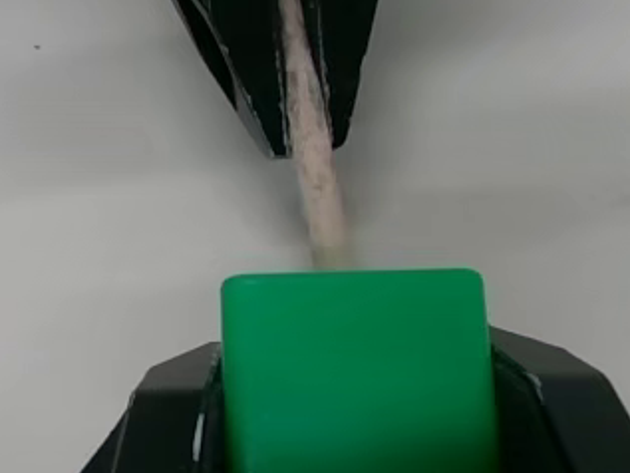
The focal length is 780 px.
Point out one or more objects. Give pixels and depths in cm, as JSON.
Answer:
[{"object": "small bright green plastic cube", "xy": [360, 410], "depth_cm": 7.6}]

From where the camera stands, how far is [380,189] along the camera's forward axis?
0.382ft

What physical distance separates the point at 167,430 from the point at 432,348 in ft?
0.091

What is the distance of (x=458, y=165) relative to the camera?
0.119m

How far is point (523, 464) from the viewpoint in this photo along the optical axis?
0.236ft

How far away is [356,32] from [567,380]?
0.156ft

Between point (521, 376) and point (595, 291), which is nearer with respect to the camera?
point (521, 376)

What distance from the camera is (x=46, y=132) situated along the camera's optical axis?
121 millimetres

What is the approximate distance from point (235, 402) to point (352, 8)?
1.90 inches

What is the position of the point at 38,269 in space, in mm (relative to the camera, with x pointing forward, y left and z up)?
(110, 40, -5)

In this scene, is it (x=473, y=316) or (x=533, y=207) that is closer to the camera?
(x=473, y=316)

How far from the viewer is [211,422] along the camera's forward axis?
0.072 meters

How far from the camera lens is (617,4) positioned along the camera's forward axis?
0.135 meters

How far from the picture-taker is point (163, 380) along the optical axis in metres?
0.077

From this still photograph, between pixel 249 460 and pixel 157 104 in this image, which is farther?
pixel 157 104

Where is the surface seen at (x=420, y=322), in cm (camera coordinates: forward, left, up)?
(8.0, -1.1, -0.9)

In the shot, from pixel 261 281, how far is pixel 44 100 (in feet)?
0.204

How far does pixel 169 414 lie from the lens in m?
0.070
